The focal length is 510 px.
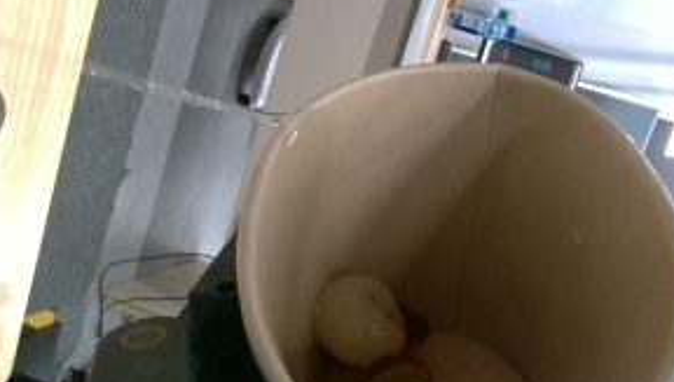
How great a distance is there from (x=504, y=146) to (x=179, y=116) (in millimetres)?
1685

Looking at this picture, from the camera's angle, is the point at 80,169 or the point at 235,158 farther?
the point at 235,158

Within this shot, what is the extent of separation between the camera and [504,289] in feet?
0.420

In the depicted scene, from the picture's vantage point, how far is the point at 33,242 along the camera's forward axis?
46.2 centimetres

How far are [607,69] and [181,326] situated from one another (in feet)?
6.154

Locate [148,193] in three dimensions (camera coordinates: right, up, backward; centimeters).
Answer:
(-57.9, -0.9, -167.0)

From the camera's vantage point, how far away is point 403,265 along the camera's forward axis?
0.138m

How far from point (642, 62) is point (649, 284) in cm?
169.6

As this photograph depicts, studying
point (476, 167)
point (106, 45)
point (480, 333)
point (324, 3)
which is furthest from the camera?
point (324, 3)

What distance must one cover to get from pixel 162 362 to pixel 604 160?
0.248 ft

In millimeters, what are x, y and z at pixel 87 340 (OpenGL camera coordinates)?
(-749, -458, -1628)

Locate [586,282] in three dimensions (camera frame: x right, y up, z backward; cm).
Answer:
(4.7, -1.7, -9.1)

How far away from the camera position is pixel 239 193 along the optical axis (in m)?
2.279

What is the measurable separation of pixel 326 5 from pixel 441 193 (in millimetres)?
1436

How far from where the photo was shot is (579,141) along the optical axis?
89 millimetres

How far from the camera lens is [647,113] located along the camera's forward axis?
1887 mm

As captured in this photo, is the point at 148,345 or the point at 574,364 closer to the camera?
the point at 148,345

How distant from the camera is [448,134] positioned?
109mm

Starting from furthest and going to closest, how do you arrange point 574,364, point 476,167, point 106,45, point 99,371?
point 106,45 > point 476,167 > point 574,364 > point 99,371

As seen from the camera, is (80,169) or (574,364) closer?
(574,364)

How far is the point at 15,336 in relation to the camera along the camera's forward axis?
476 millimetres

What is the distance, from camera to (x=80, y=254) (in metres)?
1.474

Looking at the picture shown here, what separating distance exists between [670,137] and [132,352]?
8.095 ft
